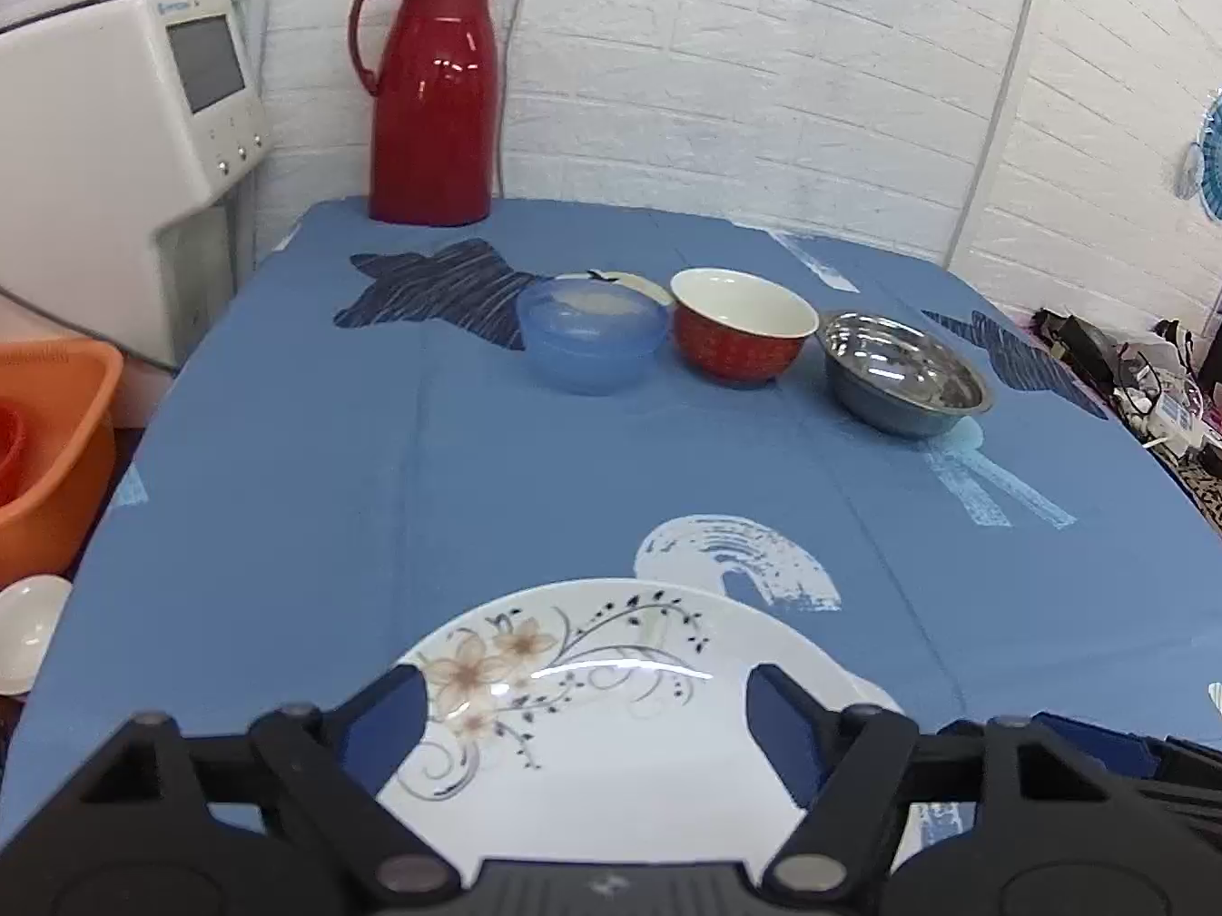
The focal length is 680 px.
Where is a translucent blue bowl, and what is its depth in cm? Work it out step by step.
Location: (591, 336)
Edges: (522, 336), (665, 336)
Apparent size = 665 − 522 = 143 px
Physical size ≈ 8.9 cm
Distance from the camera = focal length × physical size ÷ apparent size = 680 × 8.9 ÷ 143 = 42.3 cm
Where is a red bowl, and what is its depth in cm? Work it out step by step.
Location: (722, 340)
Edges: (675, 311), (803, 343)
Apparent size = √((803 − 675)² + (343 − 311)²) = 132 px
Physical size ≈ 8.8 cm
Distance from the camera = focal length × physical size ÷ apparent size = 680 × 8.8 ÷ 132 = 45.3 cm
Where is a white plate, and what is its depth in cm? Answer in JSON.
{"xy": [586, 709], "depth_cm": 23.3}
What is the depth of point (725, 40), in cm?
65.3
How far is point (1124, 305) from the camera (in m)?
0.993
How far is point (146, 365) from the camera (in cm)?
55.6
